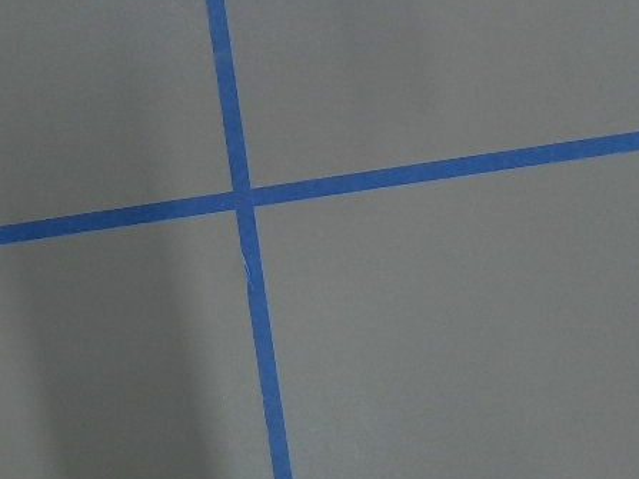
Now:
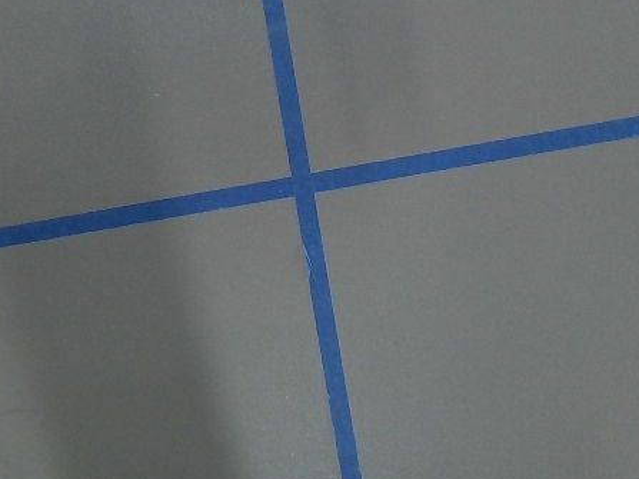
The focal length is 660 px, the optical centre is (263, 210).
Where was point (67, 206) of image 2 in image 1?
[26, 213]
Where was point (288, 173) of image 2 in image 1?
[229, 188]
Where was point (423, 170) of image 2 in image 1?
[355, 189]
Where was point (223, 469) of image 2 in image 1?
[163, 463]
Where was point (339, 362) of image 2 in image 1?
[273, 365]
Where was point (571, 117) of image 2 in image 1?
[493, 144]
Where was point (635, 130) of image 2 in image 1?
[553, 157]
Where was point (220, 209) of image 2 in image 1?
[167, 219]
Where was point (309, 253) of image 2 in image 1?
[248, 263]
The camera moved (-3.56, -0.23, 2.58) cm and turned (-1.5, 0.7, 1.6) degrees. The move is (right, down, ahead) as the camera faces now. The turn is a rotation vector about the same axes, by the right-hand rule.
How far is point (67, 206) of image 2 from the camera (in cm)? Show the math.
In image 1: (26, 213)
Lens distortion: small
Corrected for the turn = (26, 213) rotated by (1.5, -0.7, -1.6) degrees = (17, 202)
Disparity in x = 17 - 67 = -50 px
Pixels from centre = 17 - 263 = -246 px
Depth = (focal length * move right - pixels from centre * move ahead) / disparity = (660 * (-3.56) - (-246) * 2.58) / (-50) = (-2349.6 - (-634.68)) / (-50) = -1714.92 / (-50) = 34.3 cm
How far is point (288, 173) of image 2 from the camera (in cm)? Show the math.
In image 1: (229, 188)
Lens distortion: small
Corrected for the turn = (229, 188) rotated by (1.5, -0.7, -1.6) degrees = (220, 172)
Disparity in x = 220 - 288 = -68 px
Pixels from centre = 220 - 263 = -43 px
Depth = (focal length * move right - pixels from centre * move ahead) / disparity = (660 * (-3.56) - (-43) * 2.58) / (-68) = (-2349.6 - (-110.94)) / (-68) = -2238.66 / (-68) = 32.9 cm
